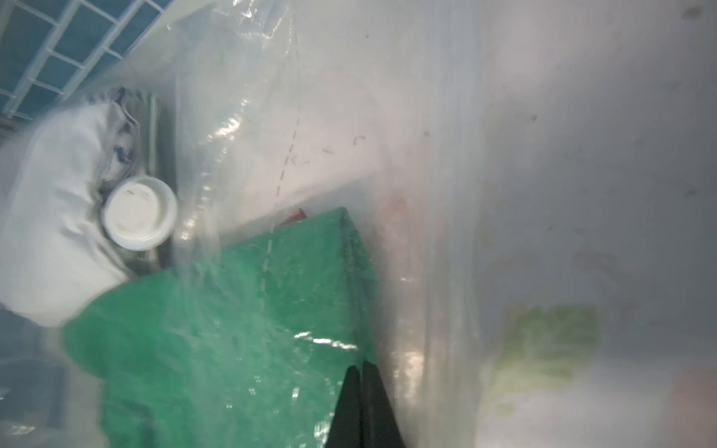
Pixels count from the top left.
Is the surface at (264, 51) more in the foreground than the surface at (480, 47)? (yes/no)
Answer: No
nearer the camera? the surface at (133, 125) or the surface at (347, 36)
Answer: The surface at (347, 36)
the depth at the surface at (279, 72) (cm)?
Answer: 20.3 cm
The surface at (309, 120) or the surface at (214, 211): which one is nearer the camera?
Answer: The surface at (309, 120)
